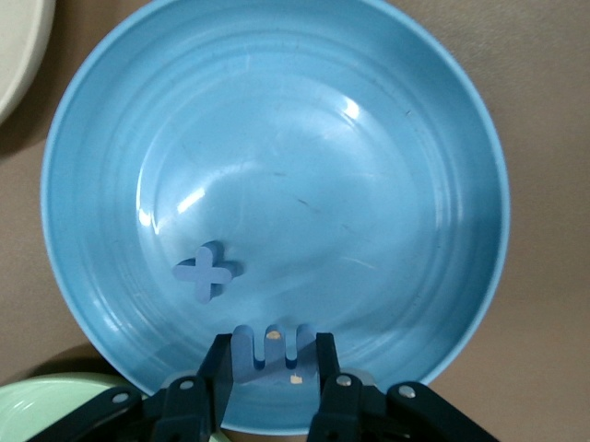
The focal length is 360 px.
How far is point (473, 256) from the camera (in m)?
0.15
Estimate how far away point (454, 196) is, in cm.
15.3
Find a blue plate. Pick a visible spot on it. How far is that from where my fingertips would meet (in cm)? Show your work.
Where the fingertips would meet: at (273, 352), depth ≈ 16.4 cm
Blue plate: at (308, 137), depth ≈ 16.1 cm
Forward = object depth - fingertip depth = 16.1 - 16.4 = -0.3 cm
Right of the fingertips ≈ 1.6 cm
Down from the fingertips ≈ -9.8 cm
Distance = √(forward² + right² + down²) = √((-0.3)² + 1.6² + (-9.8)²) = 9.9 cm
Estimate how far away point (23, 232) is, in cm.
18.8
